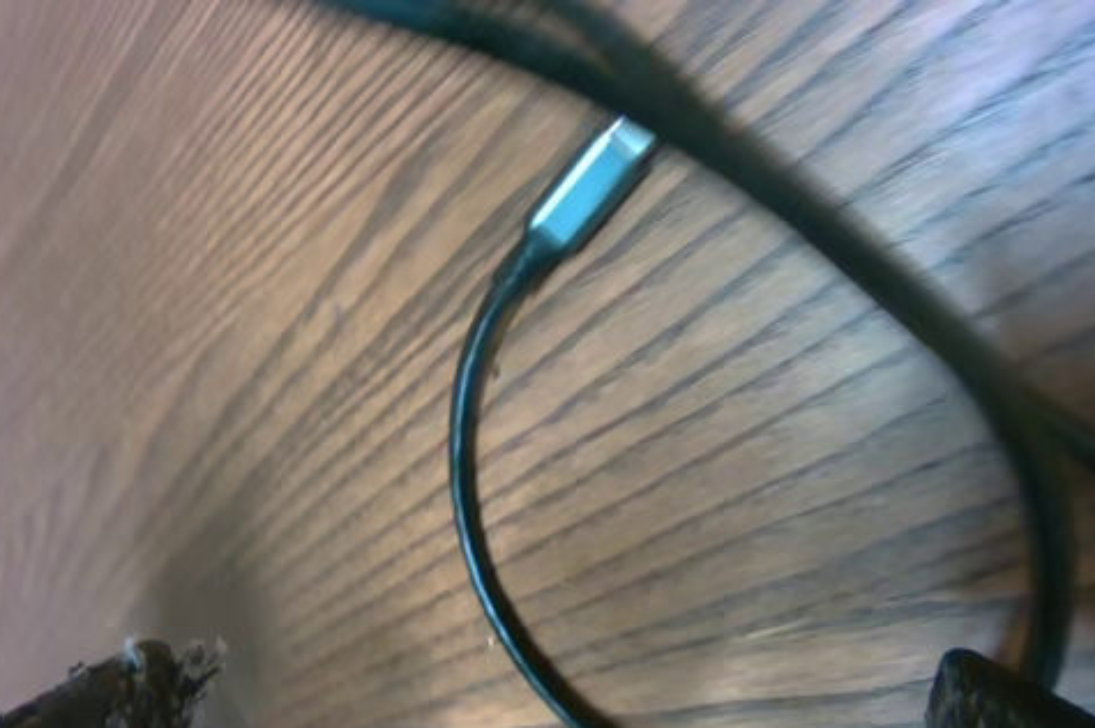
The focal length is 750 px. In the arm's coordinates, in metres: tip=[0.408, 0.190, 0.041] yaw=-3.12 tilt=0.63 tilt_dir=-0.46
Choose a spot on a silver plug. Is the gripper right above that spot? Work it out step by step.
Silver plug: at (588, 187)
Going straight down, the gripper lands at: (718, 568)
Gap right in the picture ≈ -0.026 m
Gap up in the picture ≈ 0.069 m
Picture right, in the arm's axes = (cos(yaw), sin(yaw)) = (cos(-3.12), sin(-3.12)) = (-1.000, -0.022)
Picture up, in the arm's axes = (-sin(yaw), cos(yaw)) = (0.022, -1.000)
Move = gap right · picture right + gap up · picture up = -0.026 · (-1.000, -0.022) + 0.069 · (0.022, -1.000) = (0.028, -0.068) m
New position = tip + move = (0.408, 0.190) + (0.028, -0.068) = (0.436, 0.122) m
Length of the move = √(0.028² + (-0.068)²) = 0.074 m
Lined up (within 0.02 m)? 0.074 ≥ 0.02, so no
